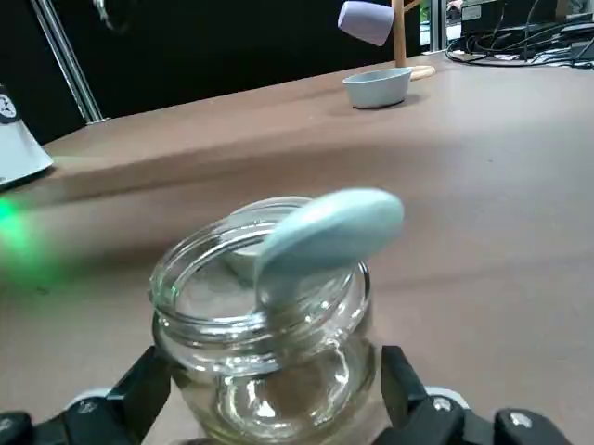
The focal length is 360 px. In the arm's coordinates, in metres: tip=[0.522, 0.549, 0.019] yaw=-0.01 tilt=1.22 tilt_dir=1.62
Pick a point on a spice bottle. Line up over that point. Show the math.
Spice bottle: pixel (262, 366)
Going straight down, the gripper lands at: (278, 349)
Offset right in the image ~ 0.000 m
Offset up in the image ~ -0.028 m
Image right, in the arm's axes = (cos(yaw), sin(yaw)) = (cos(-0.01), sin(-0.01)) = (1.000, -0.010)
Image up, in the arm's axes = (-sin(yaw), cos(yaw)) = (0.010, 1.000)
Move = offset right * image right + offset up * image up = 0.000 * (1.000, -0.010) + (-0.028) * (0.010, 1.000) = (0.000, -0.028) m
New position = tip + move = (0.522, 0.549) + (0.000, -0.028) = (0.522, 0.521) m
Length of the move = sqrt(0.000**2 + (-0.028)**2) = 0.028 m
Lined up before moving (within 0.02 m)? 0.028 >= 0.02, so no
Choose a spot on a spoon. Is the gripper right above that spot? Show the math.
Spoon: pixel (326, 232)
Going straight down, the gripper lands at: (278, 349)
Offset right in the image ~ 0.029 m
Offset up in the image ~ -0.005 m, ignoring height (the point only appears above the landing spot because of the viewpoint)
Image right, in the arm's axes = (cos(yaw), sin(yaw)) = (cos(-0.01), sin(-0.01)) = (1.000, -0.010)
Image up, in the arm's axes = (-sin(yaw), cos(yaw)) = (0.010, 1.000)
Move = offset right * image right + offset up * image up = 0.029 * (1.000, -0.010) + (-0.005) * (0.010, 1.000) = (0.029, -0.005) m
New position = tip + move = (0.522, 0.549) + (0.029, -0.005) = (0.551, 0.544) m
Length of the move = sqrt(0.029**2 + (-0.005)**2) = 0.029 m
Lined up (within 0.02 m)? 0.029 >= 0.02, so no
